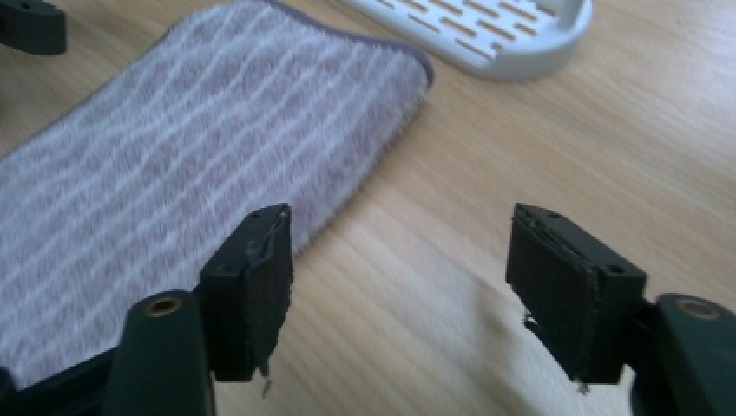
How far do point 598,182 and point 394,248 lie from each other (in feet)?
0.269

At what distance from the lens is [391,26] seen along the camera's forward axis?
0.644 ft

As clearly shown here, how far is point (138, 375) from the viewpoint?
0.051 metres

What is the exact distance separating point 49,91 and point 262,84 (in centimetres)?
14.1

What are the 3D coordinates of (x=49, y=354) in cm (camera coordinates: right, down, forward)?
(-10.7, 5.0, 12.7)

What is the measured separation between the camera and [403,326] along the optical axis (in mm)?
129

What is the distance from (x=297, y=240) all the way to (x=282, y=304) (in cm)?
5.1

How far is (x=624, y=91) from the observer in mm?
161

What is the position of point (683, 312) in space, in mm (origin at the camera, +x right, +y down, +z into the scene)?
(52, 17, 62)

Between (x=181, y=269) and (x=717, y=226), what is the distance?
0.190 metres

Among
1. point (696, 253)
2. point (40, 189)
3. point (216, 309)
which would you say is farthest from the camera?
point (40, 189)

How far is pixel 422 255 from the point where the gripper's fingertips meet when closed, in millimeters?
32

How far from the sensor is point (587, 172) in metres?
0.146

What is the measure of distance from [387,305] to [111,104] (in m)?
0.165

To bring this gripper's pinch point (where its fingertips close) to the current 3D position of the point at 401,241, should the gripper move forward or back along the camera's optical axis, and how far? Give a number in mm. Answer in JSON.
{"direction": "forward", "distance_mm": 31}

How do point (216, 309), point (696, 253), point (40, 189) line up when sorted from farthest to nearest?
point (40, 189) > point (696, 253) > point (216, 309)

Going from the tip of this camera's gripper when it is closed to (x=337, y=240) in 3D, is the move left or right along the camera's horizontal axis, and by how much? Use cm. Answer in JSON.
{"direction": "left", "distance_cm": 2.0}

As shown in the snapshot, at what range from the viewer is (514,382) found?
0.386ft

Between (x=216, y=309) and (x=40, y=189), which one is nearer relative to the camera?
(x=216, y=309)

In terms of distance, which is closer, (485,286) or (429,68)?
(485,286)

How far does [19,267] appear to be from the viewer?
14.4cm

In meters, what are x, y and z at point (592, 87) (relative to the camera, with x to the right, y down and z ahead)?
(0.099, -0.053, 0.164)

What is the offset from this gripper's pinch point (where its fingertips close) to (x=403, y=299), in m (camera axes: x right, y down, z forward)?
(0.004, 0.026, 0.021)

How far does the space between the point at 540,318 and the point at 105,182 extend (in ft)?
0.561

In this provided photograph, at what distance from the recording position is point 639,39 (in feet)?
0.569

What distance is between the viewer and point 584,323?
7.0cm

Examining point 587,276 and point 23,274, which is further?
point 23,274
